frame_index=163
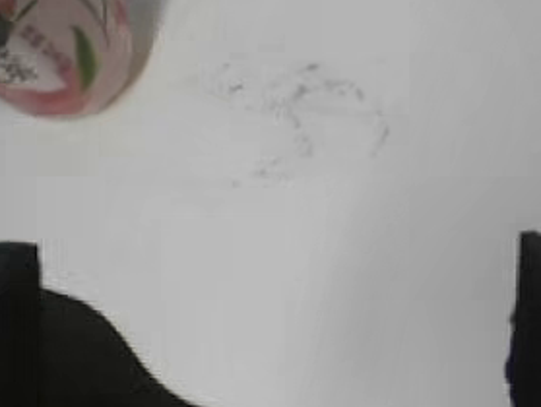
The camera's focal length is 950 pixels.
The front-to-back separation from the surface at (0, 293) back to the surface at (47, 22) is 23 cm.
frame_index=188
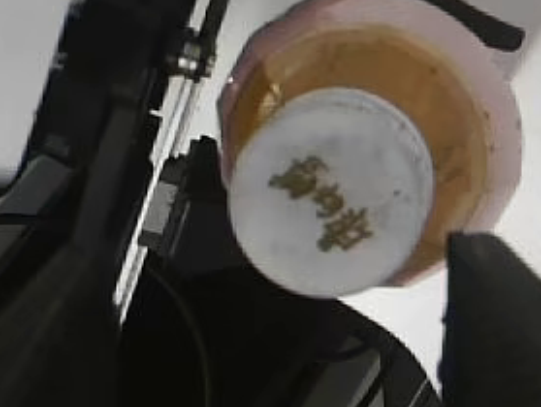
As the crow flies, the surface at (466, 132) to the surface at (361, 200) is 5 cm.
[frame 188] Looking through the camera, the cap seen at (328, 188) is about 14 cm away.
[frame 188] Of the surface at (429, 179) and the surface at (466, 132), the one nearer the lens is the surface at (429, 179).
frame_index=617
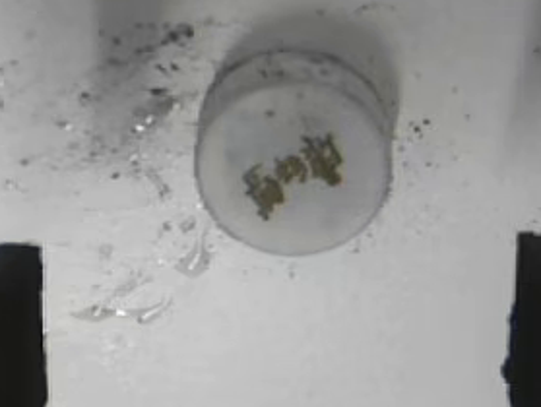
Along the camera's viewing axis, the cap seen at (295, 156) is 14 cm out.
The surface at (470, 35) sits 14 cm from the camera.
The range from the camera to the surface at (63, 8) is 14 cm.
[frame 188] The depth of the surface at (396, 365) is 106 cm.
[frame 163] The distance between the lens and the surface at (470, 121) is 38 cm.
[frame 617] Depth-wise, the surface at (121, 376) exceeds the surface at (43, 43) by 3 cm.
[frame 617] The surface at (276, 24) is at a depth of 14 cm.
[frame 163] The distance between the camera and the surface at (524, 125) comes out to 38 cm.
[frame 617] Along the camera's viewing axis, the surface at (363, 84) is 14 cm out.
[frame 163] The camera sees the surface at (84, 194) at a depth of 40 cm.
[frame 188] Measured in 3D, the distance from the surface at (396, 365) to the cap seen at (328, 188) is 95 cm.
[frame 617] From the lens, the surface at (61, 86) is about 14 cm away.
